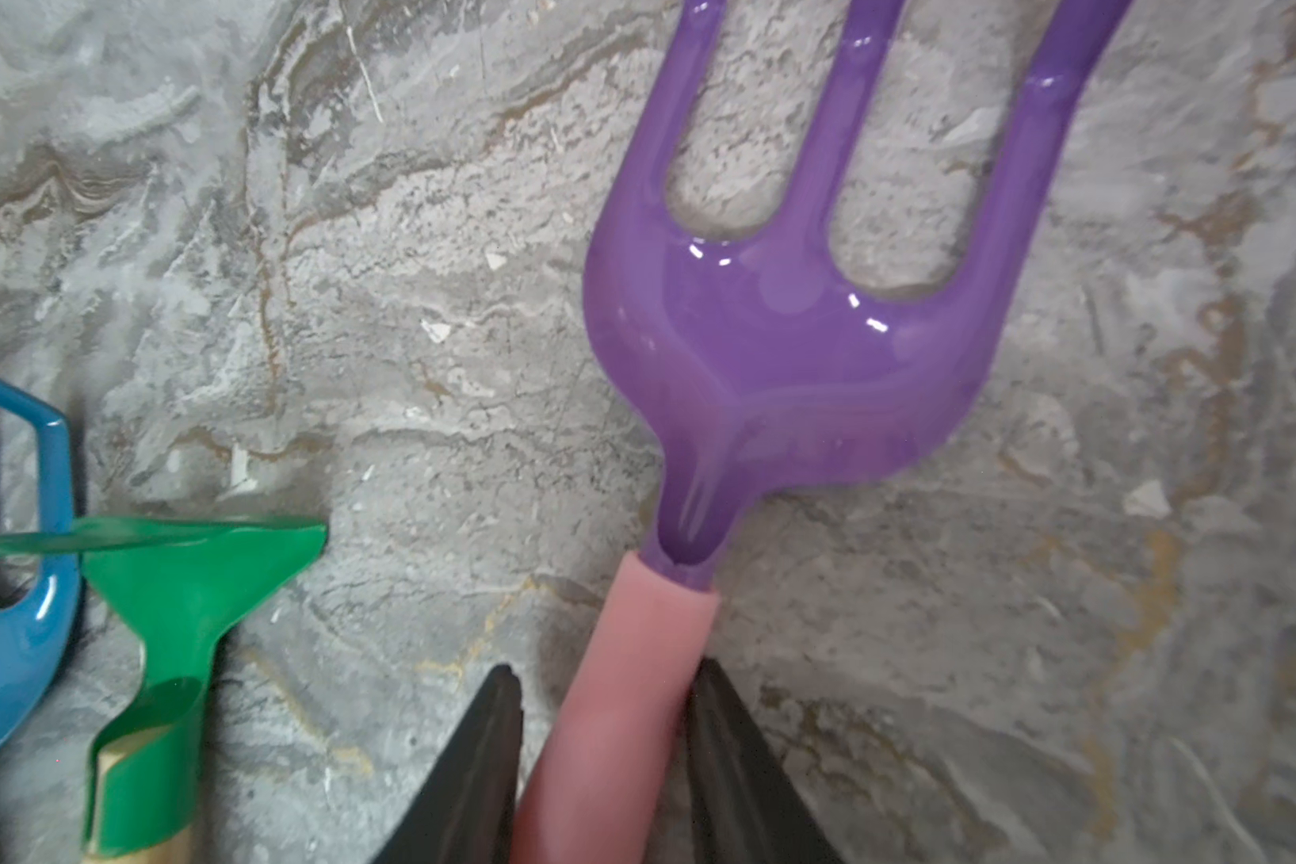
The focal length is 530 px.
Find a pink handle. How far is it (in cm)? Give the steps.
Pixel: (594, 783)
Edges: (560, 709), (673, 743)
Size in pixels = √((673 − 560)² + (743 − 709)²) = 118 px
Real size ≈ 1.9 cm
Depth = focal length × real size ÷ size in pixels = 530 × 1.9 ÷ 118 = 8.5 cm
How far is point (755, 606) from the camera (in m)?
0.099
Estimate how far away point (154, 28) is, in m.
0.150
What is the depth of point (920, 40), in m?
0.101
